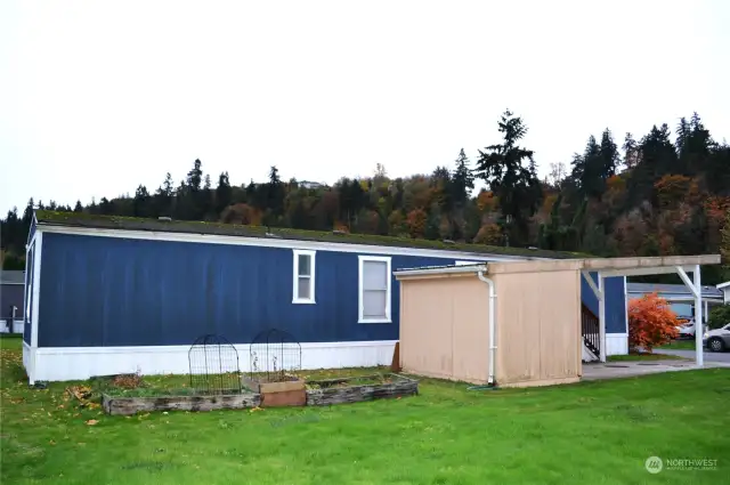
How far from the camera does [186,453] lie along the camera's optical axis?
6719 mm

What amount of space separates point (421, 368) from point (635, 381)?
4517 millimetres

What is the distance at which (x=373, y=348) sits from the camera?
16.7 meters

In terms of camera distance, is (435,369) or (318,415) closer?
(318,415)

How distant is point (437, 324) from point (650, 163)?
5645cm

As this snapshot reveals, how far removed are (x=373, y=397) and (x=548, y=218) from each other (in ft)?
169

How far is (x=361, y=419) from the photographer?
8750 mm

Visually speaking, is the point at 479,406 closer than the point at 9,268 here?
Yes

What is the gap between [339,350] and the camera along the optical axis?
1617 cm

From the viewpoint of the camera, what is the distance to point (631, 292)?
36.3 meters

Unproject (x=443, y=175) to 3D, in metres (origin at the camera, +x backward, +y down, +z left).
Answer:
(-70.06, -7.56, -8.78)

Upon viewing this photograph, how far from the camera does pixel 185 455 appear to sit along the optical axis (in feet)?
21.7

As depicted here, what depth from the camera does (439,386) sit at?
1237cm

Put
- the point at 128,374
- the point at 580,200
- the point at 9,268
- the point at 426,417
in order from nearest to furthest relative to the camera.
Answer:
the point at 426,417, the point at 128,374, the point at 9,268, the point at 580,200

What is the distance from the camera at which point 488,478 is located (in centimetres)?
568

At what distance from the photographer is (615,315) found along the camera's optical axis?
69.2 ft

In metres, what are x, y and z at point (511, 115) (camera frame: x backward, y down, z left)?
(-53.28, -10.82, -12.53)

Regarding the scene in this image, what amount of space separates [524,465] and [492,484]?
794 millimetres

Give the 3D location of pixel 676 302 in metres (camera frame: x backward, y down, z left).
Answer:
(-40.72, 3.95, -20.38)

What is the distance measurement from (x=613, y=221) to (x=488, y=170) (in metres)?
13.6

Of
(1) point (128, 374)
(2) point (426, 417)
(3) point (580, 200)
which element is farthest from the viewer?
(3) point (580, 200)

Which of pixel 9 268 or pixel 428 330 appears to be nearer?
pixel 428 330

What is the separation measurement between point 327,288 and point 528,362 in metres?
5.64
